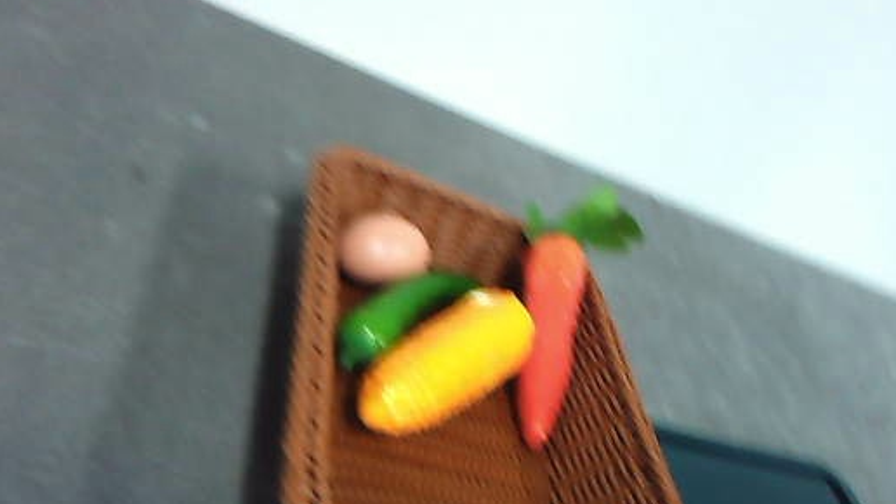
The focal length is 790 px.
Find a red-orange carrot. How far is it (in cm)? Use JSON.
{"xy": [551, 336], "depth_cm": 46.8}
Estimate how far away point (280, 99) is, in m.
0.620
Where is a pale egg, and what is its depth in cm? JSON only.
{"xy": [382, 249], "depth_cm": 45.6}
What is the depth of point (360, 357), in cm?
40.2
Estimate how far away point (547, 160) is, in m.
0.813
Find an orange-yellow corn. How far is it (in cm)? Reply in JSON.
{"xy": [445, 357], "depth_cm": 39.8}
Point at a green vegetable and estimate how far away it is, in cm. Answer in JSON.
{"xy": [395, 313], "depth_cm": 42.6}
